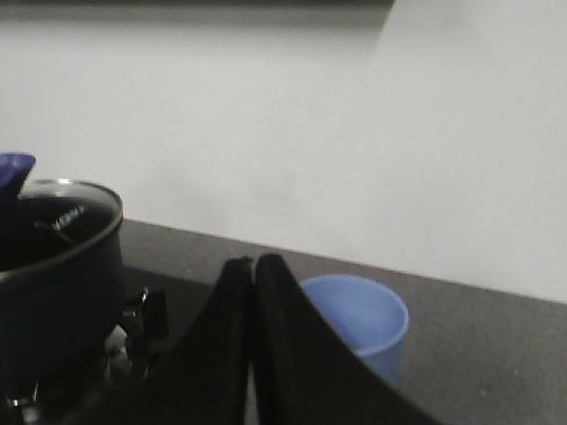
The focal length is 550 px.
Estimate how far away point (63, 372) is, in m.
0.368
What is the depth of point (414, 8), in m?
0.502
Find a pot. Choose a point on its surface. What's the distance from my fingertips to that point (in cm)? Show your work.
Where the fingertips would meet: at (261, 296), depth ≈ 11.7 cm
Pot: at (11, 276), depth ≈ 32.7 cm
Forward = object depth − fingertip depth = 32.7 − 11.7 = 21.0 cm
Right of the fingertips ≈ -14.7 cm
Down from the fingertips ≈ 4.4 cm
Straight-line distance = √(forward² + right² + down²) = √(21.0² + (-14.7)² + 4.4²) = 26.0 cm
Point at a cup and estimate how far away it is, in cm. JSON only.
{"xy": [364, 311], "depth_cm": 38.0}
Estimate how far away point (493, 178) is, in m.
0.525
